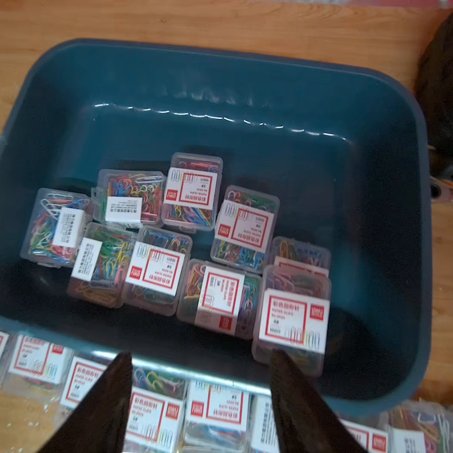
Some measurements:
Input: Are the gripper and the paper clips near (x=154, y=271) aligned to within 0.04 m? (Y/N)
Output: N
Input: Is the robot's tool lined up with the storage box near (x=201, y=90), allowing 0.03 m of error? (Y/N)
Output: N
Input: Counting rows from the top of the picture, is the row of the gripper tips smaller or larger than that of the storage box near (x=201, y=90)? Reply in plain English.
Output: The row number is larger for the gripper tips.
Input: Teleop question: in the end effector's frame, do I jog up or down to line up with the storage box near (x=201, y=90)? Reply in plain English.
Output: In the end effector's frame, the vertical direction toward the storage box near (x=201, y=90) is up.
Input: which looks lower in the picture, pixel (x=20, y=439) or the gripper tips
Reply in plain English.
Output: In the picture, pixel (x=20, y=439) appears lower than the gripper tips.
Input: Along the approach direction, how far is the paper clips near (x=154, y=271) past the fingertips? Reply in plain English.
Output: I'd say 0.124 m.
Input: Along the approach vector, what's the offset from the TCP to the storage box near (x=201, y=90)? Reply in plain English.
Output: Estimated 0.230 m.
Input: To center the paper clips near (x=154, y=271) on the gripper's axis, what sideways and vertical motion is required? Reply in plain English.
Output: It's 0.046 m left and 0.053 m down in the gripper's frame.
